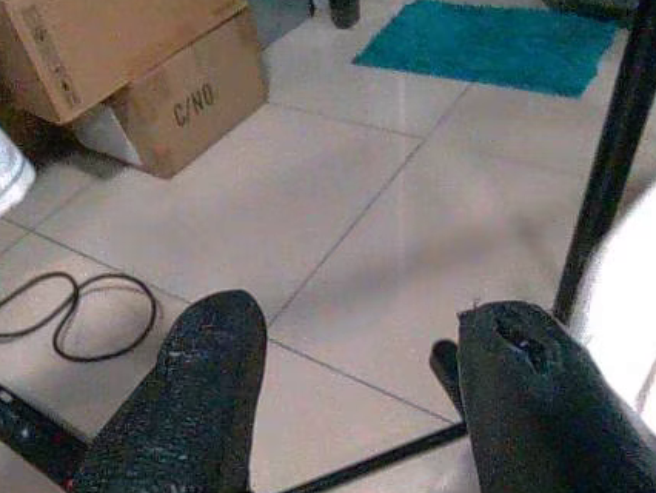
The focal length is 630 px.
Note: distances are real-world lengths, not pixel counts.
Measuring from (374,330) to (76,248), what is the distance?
1.868ft

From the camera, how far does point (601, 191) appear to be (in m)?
0.450

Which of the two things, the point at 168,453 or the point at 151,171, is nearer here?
the point at 168,453

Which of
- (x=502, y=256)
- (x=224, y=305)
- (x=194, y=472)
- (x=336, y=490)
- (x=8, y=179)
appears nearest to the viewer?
(x=194, y=472)

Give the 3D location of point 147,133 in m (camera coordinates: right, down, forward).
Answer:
(-0.333, -0.207, 1.157)

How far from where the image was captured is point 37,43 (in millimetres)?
932

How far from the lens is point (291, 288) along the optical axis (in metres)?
0.997

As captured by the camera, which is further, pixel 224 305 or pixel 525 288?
pixel 525 288

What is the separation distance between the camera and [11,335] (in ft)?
3.225

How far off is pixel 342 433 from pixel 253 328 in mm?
764

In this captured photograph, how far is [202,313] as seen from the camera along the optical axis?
8.6cm

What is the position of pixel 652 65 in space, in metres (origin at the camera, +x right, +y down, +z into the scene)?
(0.191, -0.106, 0.378)

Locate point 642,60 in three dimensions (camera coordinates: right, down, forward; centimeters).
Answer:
(18.5, -10.8, 37.8)

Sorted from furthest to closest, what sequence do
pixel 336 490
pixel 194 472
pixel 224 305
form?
pixel 336 490
pixel 224 305
pixel 194 472

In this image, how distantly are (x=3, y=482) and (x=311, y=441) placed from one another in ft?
1.374

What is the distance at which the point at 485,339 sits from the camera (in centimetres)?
8.7

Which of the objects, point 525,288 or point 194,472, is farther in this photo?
point 525,288

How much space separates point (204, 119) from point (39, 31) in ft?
1.235

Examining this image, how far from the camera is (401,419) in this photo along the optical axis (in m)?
0.815

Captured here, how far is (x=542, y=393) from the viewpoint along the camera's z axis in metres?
0.072

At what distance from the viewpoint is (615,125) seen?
1.354 ft

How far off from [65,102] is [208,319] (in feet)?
3.372

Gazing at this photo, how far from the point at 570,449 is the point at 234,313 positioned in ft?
0.148
